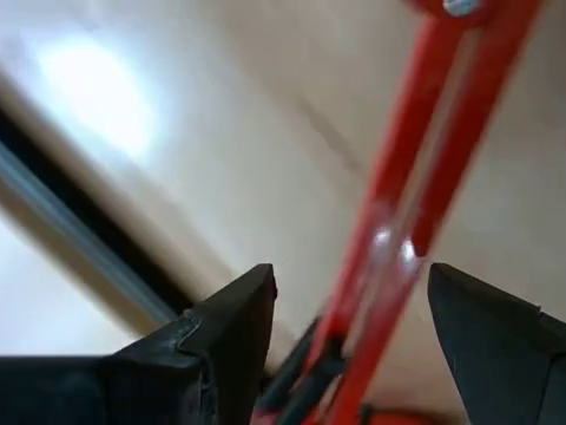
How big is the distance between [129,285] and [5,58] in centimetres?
14.8

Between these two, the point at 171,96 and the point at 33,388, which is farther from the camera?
the point at 171,96

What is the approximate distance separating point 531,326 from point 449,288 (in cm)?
2.4

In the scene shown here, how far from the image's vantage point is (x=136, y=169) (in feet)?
0.72

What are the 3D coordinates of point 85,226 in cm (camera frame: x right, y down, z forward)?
(-12.7, 0.9, 26.1)

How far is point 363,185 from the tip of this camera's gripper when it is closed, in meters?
0.06

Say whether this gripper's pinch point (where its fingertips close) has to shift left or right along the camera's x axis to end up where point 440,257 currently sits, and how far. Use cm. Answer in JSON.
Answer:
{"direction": "right", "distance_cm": 4.6}

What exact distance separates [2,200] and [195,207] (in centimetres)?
17.5

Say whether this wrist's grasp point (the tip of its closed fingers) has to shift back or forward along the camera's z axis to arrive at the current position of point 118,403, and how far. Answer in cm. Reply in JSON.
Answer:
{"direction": "back", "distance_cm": 6.9}

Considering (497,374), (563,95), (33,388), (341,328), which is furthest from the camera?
(341,328)

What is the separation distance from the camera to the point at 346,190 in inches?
6.31

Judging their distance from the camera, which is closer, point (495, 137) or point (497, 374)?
point (497, 374)

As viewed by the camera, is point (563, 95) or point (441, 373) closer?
point (563, 95)

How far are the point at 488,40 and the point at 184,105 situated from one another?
0.411 ft

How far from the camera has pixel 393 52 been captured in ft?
0.39

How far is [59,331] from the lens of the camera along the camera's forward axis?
1.274 ft

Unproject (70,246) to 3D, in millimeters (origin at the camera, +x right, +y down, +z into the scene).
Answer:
(-154, 25, 294)

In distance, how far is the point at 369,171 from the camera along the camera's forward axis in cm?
15.0

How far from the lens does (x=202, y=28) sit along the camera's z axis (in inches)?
5.87

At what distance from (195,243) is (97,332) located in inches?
7.29

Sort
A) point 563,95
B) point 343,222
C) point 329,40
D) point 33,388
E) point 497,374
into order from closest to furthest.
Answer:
1. point 33,388
2. point 497,374
3. point 563,95
4. point 329,40
5. point 343,222

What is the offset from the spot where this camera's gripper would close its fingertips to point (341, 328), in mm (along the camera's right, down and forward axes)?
(2, 26, 41)

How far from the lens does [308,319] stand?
0.23m

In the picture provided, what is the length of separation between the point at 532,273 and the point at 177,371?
14.3cm

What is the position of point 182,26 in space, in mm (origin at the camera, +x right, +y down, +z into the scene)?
(-39, -72, 153)

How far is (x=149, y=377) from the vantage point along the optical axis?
0.145ft

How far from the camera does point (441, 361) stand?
0.19m
